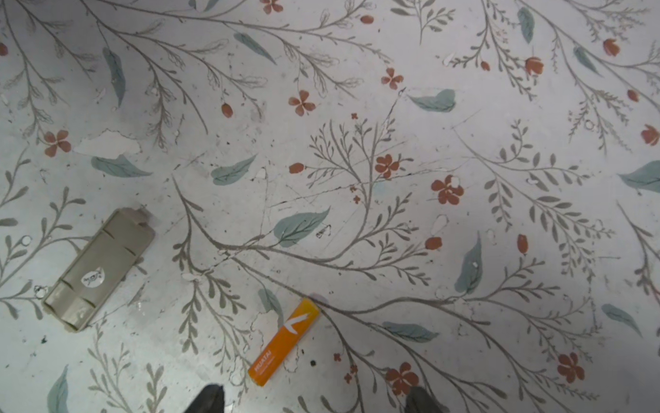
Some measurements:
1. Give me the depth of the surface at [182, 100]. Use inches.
7.0 in
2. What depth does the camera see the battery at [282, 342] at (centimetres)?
15.0 cm
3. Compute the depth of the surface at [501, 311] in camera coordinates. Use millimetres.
171 mm
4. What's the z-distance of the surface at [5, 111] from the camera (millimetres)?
166 mm
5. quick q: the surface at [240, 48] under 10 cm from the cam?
No
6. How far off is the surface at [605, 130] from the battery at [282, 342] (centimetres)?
21.7 cm
